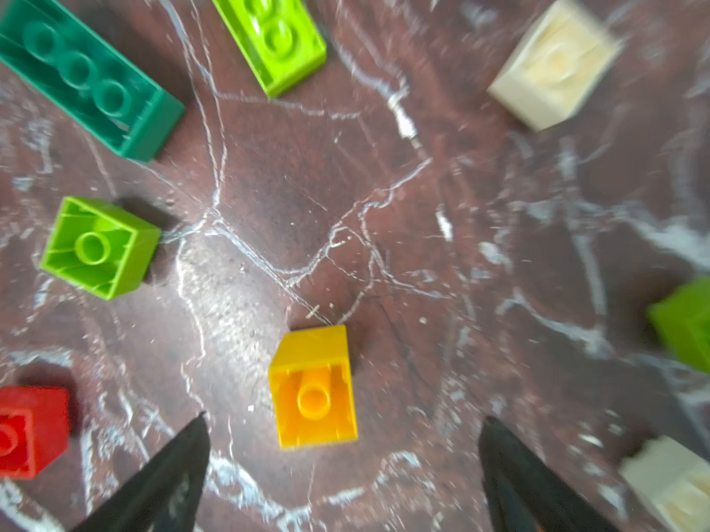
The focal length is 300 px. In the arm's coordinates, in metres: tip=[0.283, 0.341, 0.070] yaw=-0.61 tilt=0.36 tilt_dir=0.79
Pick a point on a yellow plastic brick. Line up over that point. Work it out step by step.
Yellow plastic brick: pixel (309, 368)
Spot straight below the gripper: (340, 388)
Gap right in the image ~ -0.012 m
Gap up in the image ~ 0.007 m
Image right, in the arm's axes = (cos(yaw), sin(yaw)) = (cos(-0.61), sin(-0.61)) = (0.820, -0.573)
Image up, in the arm's axes = (-sin(yaw), cos(yaw)) = (0.573, 0.820)
Move = gap right * image right + gap up * image up = -0.012 * (0.820, -0.573) + 0.007 * (0.573, 0.820) = (-0.006, 0.013) m
New position = tip + move = (0.283, 0.341) + (-0.006, 0.013) = (0.277, 0.354) m
Distance to move = sqrt((-0.006)**2 + 0.013**2) = 0.014 m
Already lined up (within 0.02 m)? 0.014 < 0.02, so yes
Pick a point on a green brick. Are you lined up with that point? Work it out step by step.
Green brick: pixel (102, 244)
Spot straight below the gripper: (340, 388)
Gap right in the image ~ -0.106 m
Gap up in the image ~ 0.053 m
Image right, in the arm's axes = (cos(yaw), sin(yaw)) = (cos(-0.61), sin(-0.61)) = (0.820, -0.573)
Image up, in the arm's axes = (-sin(yaw), cos(yaw)) = (0.573, 0.820)
Move = gap right * image right + gap up * image up = -0.106 * (0.820, -0.573) + 0.053 * (0.573, 0.820) = (-0.057, 0.104) m
New position = tip + move = (0.283, 0.341) + (-0.057, 0.104) = (0.226, 0.445) m
Distance to move = sqrt((-0.057)**2 + 0.104**2) = 0.119 m
Lined up (within 0.02 m)? 0.119 >= 0.02, so no
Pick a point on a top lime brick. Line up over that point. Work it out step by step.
Top lime brick: pixel (270, 26)
Spot straight below the gripper: (340, 388)
Gap right in the image ~ -0.029 m
Gap up in the image ~ 0.142 m
Image right, in the arm's axes = (cos(yaw), sin(yaw)) = (cos(-0.61), sin(-0.61)) = (0.820, -0.573)
Image up, in the arm's axes = (-sin(yaw), cos(yaw)) = (0.573, 0.820)
Move = gap right * image right + gap up * image up = -0.029 * (0.820, -0.573) + 0.142 * (0.573, 0.820) = (0.058, 0.133) m
New position = tip + move = (0.283, 0.341) + (0.058, 0.133) = (0.341, 0.474) m
Distance to move = sqrt(0.058**2 + 0.133**2) = 0.145 m
Already lined up (within 0.02 m)? 0.145 >= 0.02, so no
